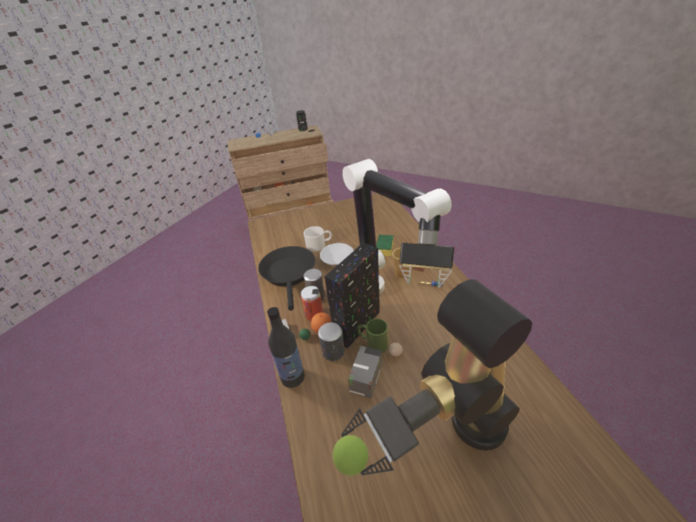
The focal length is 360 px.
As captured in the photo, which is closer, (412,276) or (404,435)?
(404,435)

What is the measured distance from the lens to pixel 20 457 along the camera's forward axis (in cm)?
183.5

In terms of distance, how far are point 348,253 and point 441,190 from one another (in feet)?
2.028

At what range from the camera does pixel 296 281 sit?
1416 millimetres

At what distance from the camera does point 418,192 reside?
1.031m

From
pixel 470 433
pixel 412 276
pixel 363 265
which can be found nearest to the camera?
pixel 470 433

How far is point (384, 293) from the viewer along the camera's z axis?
53.89 inches

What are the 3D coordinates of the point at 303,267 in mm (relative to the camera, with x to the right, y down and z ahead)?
(-192, 28, 1522)

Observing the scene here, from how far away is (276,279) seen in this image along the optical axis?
1.473 m

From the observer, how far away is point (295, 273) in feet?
4.902

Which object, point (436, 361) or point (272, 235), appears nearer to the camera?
point (436, 361)

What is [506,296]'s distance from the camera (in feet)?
8.053

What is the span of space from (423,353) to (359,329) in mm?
218

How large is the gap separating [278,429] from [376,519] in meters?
1.159

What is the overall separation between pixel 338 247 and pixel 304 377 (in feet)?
2.121

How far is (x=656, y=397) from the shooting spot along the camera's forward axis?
6.011 ft

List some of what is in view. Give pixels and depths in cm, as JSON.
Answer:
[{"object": "jar", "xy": [311, 302], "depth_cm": 121.8}, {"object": "can", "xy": [315, 281], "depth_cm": 128.3}, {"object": "sponge", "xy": [385, 244], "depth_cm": 154.5}]

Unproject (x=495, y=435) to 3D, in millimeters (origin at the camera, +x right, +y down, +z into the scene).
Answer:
(363, 430, 875)
